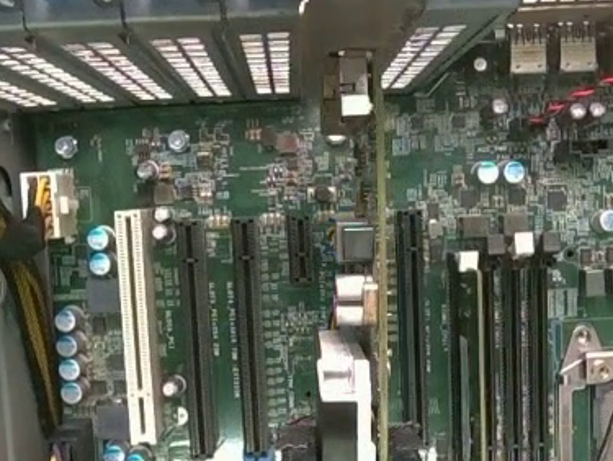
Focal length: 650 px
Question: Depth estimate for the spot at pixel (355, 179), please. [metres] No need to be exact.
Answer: 0.24 m

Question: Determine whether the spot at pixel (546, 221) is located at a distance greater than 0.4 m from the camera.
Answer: No

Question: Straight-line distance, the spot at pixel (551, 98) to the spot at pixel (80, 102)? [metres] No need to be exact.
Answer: 0.17 m

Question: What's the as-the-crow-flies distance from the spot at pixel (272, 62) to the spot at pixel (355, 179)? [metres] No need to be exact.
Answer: 0.07 m

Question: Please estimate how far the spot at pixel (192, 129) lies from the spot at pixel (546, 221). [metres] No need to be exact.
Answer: 0.14 m

